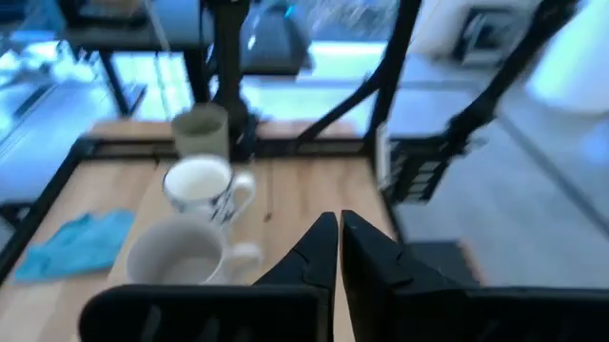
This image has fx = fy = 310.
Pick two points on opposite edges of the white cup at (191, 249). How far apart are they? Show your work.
True size ≈ 13.6 cm
Endpoints: (129, 250), (258, 248)
Apparent size = √((258 - 129)² + (250 - 248)²) = 129 px
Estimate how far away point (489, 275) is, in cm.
150.5
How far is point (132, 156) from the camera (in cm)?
75.4
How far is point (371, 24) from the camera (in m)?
3.302
